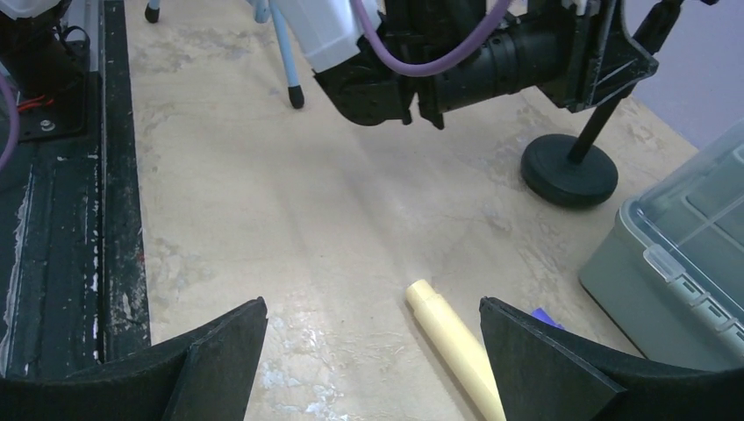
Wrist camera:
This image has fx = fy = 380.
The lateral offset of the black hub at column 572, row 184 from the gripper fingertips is 22.6 centimeters right.
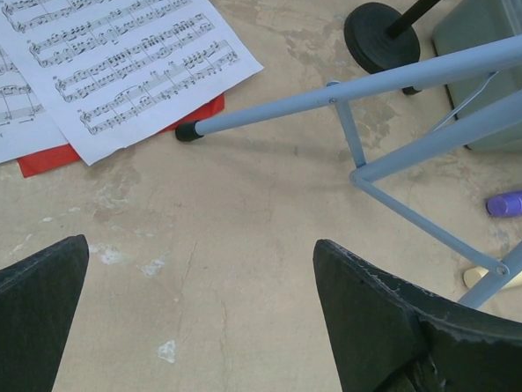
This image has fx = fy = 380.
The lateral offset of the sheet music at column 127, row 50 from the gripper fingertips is 8.3 centimeters left.
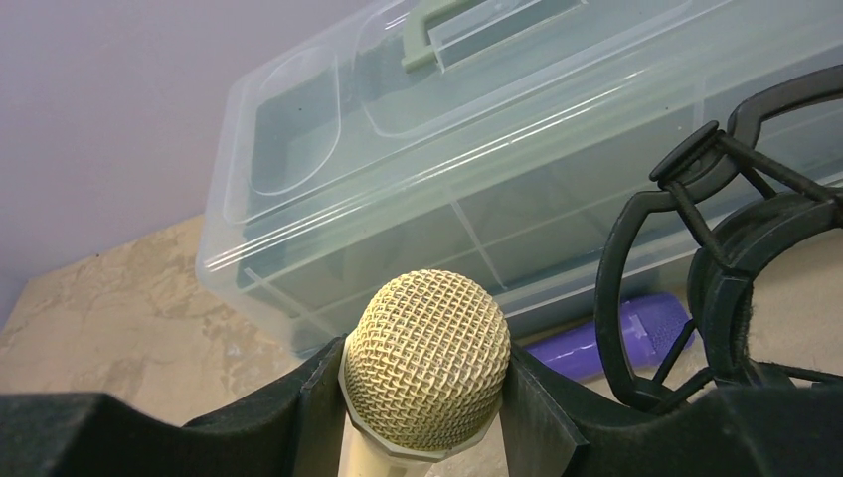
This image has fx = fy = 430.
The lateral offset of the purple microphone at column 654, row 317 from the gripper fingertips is 15.0 centimeters right.
